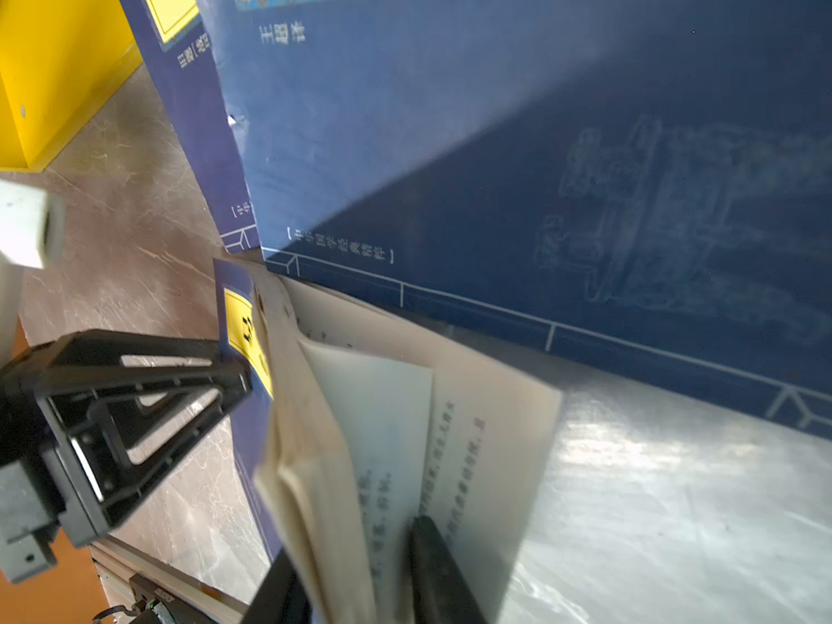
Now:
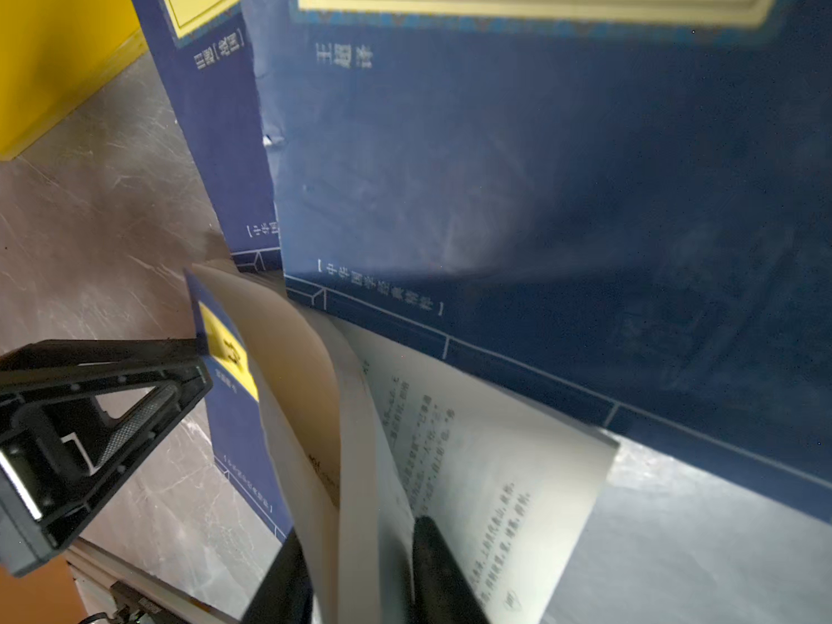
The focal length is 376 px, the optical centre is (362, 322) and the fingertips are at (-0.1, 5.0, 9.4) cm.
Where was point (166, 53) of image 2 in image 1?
[155, 57]
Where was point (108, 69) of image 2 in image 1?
[115, 77]
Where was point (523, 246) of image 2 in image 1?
[448, 182]
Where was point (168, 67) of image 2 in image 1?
[157, 70]
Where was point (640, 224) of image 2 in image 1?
[537, 136]
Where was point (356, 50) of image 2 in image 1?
[291, 27]
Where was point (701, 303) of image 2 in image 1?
[602, 206]
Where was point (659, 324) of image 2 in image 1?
[572, 235]
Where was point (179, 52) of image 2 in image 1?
[165, 54]
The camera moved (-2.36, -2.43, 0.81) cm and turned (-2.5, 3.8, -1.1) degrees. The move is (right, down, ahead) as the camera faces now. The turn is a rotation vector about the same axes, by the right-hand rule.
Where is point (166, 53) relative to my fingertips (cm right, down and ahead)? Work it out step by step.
In image 1: (155, 57)
Lens distortion: small, but non-square pixels can throw off triangulation
Depth ≈ 14.3 cm
Right of the camera ≈ -7.4 cm
Down from the camera ≈ -9.6 cm
Offset = (right, down, depth) - fingertips = (-7.4, -9.6, 14.3) - (-0.1, 5.0, 9.4) = (-7.3, -14.6, 4.9) cm
Between the fingers? no
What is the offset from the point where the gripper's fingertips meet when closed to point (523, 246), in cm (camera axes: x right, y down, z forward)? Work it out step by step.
In image 1: (448, 182)
Lens distortion: small
With the camera's turn undone = (448, 182) rotated by (2.5, -3.8, 1.1) degrees = (426, 166)
Parallax in x = 426 - 523 = -97 px
Pixels from centre = 426 - 362 = 64 px
Depth = (focal length · move right - pixels from centre · move ahead) / parallax = (376 · (-2.36) - 64 · 0.81) / (-97) = (-887.36 - 51.84) / (-97) = -939.2 / (-97) = 9.7 cm
Right of the camera ≈ 4.2 cm
Down from the camera ≈ -1.8 cm
Offset = (right, down, depth) - fingertips = (4.2, -1.8, 9.7) - (-0.1, 5.0, 9.4) = (4.3, -6.8, 0.3) cm
Between the fingers? no
